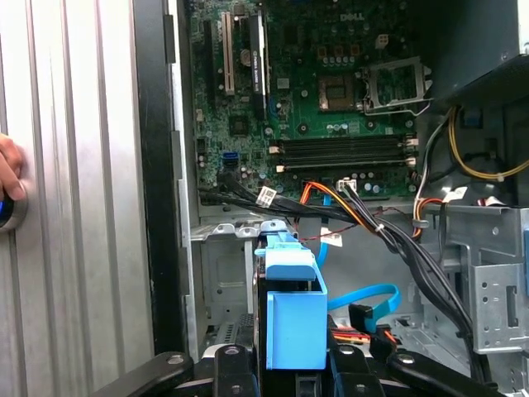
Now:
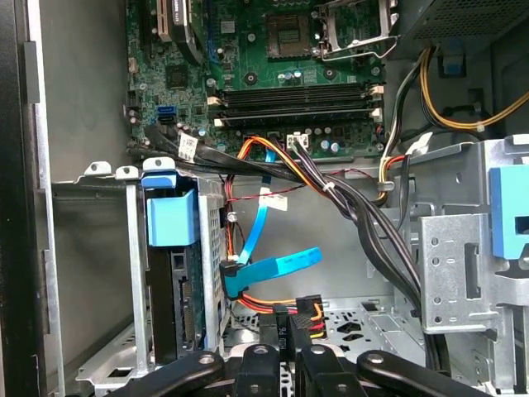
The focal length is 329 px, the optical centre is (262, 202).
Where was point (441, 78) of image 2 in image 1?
[462, 128]
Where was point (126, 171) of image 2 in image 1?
[247, 231]
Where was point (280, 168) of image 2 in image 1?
[338, 211]
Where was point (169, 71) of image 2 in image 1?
[231, 121]
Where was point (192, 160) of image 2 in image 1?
[267, 206]
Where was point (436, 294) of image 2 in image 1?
[486, 324]
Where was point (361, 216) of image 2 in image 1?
[411, 255]
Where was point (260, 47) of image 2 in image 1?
[311, 101]
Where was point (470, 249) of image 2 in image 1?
[510, 290]
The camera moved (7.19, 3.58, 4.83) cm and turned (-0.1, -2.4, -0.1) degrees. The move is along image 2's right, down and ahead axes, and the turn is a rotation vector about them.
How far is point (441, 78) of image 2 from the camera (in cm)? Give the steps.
In image 1: (462, 128)
Lens distortion: small
Corrected for the turn = (462, 128) rotated by (0.1, 2.4, 0.1) degrees = (482, 126)
Parallax in y = 126 − 78 = 48 px
Pixels from centre = 126 − 202 = -76 px
Depth = (focal length × move down − pixels from centre × move ahead) ÷ parallax = (329 × 3.58 − (-76) × 4.83) ÷ 48 = (1177.82 − (-367.08)) ÷ 48 = 1544.9 ÷ 48 = 32.2 cm
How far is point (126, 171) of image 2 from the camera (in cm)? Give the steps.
In image 1: (247, 231)
Lens distortion: small
Corrected for the turn = (247, 231) rotated by (0.1, 2.4, 0.1) degrees = (261, 230)
Parallax in x = 261 − 126 = 135 px
Pixels from centre = 261 − 262 = -1 px
Depth = (focal length × move right − pixels from centre × move ahead) ÷ parallax = (329 × 7.19 − (-1) × 4.83) ÷ 135 = (2365.51 − (-4.83)) ÷ 135 = 2370.34 ÷ 135 = 17.6 cm
